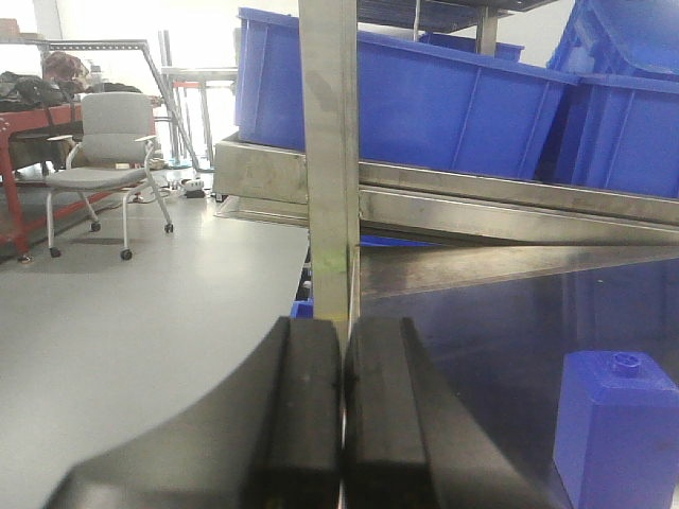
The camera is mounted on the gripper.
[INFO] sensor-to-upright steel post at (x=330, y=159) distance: 24.2 inches.
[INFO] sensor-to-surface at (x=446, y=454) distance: 2.8 inches.
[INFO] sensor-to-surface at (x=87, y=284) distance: 92.0 inches.
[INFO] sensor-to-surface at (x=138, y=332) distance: 75.3 inches.
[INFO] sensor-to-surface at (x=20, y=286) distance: 92.5 inches.
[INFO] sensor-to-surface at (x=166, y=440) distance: 2.7 inches.
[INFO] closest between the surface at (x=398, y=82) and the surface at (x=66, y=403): The surface at (x=398, y=82).
